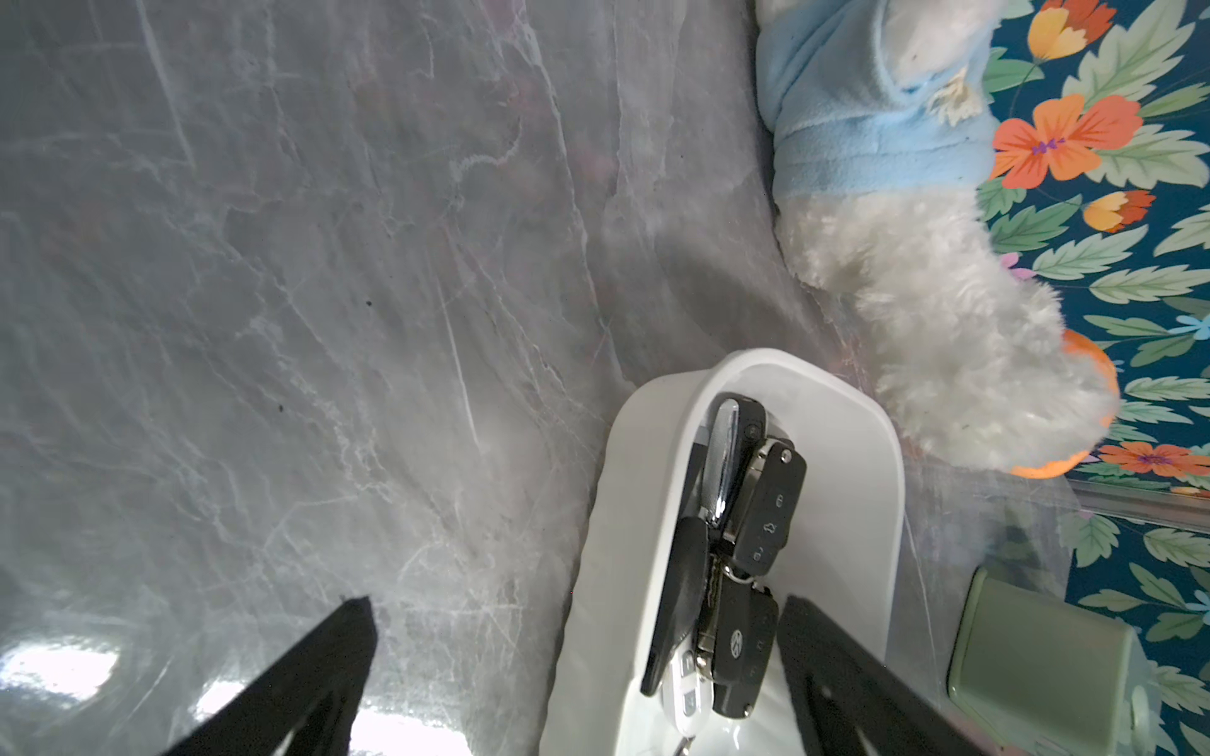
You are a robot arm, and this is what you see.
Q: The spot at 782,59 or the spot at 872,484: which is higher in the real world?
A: the spot at 872,484
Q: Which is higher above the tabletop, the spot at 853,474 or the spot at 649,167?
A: the spot at 853,474
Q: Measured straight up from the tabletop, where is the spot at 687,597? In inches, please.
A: 1.1 in
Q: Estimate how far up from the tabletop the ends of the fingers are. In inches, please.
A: 3.7 in
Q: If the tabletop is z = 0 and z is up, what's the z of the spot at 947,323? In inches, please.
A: 3.7 in
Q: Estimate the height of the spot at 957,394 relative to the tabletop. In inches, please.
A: 3.9 in
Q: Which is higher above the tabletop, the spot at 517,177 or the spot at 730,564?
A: the spot at 730,564
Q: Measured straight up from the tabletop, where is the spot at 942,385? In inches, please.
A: 3.7 in
